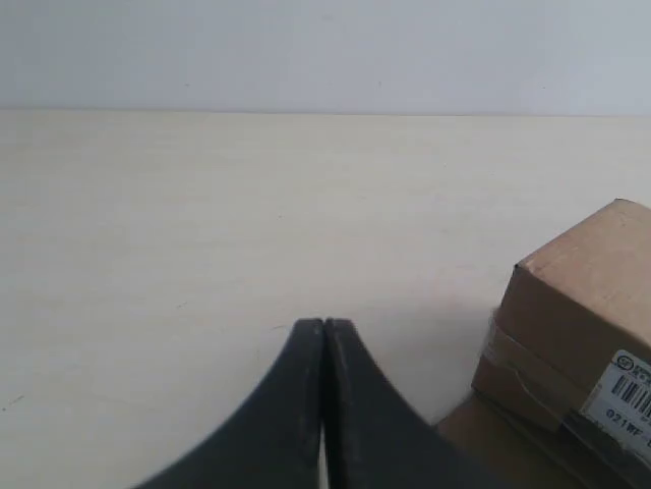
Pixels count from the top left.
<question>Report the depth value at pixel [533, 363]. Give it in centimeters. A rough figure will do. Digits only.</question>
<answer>27</answer>
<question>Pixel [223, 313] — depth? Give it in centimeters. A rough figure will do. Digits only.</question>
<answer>37</answer>
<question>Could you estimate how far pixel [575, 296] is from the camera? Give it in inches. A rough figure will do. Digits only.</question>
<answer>10</answer>
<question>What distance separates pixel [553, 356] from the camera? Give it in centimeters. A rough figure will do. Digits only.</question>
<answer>26</answer>
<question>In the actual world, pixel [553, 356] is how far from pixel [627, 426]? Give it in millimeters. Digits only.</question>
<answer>43</answer>
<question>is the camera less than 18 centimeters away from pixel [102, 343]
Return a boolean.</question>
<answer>false</answer>
